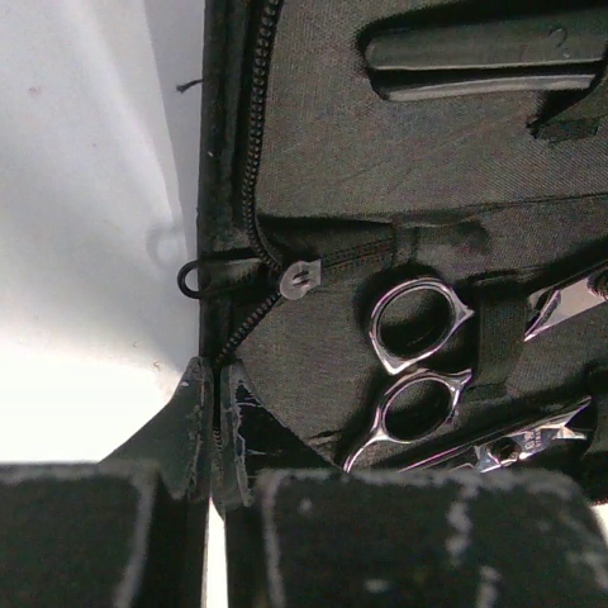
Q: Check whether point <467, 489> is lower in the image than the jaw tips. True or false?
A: True
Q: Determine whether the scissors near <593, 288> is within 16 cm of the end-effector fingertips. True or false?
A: True
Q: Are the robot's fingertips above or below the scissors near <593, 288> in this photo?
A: Below
